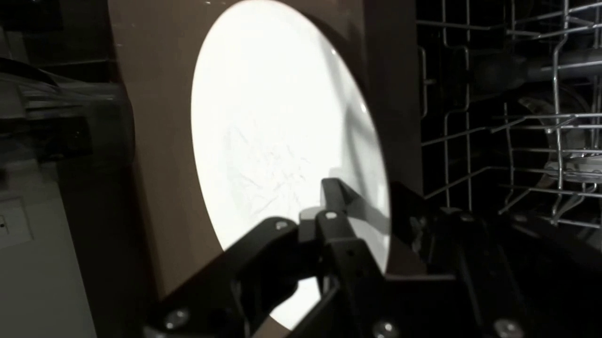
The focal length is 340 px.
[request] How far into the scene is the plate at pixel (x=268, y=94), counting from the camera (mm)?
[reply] 200
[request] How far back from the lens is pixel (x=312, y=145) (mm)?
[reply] 180
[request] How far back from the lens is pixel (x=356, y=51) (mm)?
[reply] 154
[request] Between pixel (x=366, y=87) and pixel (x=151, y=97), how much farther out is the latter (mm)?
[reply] 267
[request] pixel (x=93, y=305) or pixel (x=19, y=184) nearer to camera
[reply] pixel (x=19, y=184)
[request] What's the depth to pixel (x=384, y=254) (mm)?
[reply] 155
